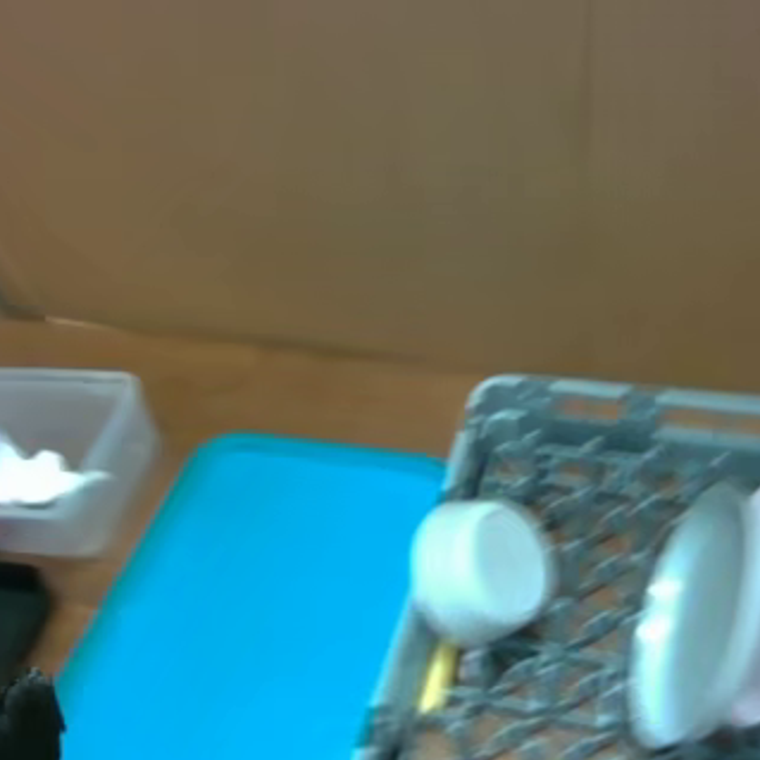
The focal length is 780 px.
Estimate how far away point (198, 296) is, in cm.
95.8
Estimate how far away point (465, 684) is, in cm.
61.9
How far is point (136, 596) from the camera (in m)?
0.748
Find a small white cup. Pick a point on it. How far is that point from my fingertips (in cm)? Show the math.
Where the fingertips would meet: at (418, 708), depth: about 9.5 cm
Small white cup: at (482, 558), depth: about 58.0 cm
Ahead = object depth - fingertip depth = 58.0 - 9.5 = 48.5 cm
Right of the fingertips: about 4.7 cm
Down from the fingertips: about 6.6 cm
Straight-line distance = sqrt(ahead^2 + right^2 + down^2) = sqrt(48.5^2 + 4.7^2 + 6.6^2) = 49.2 cm
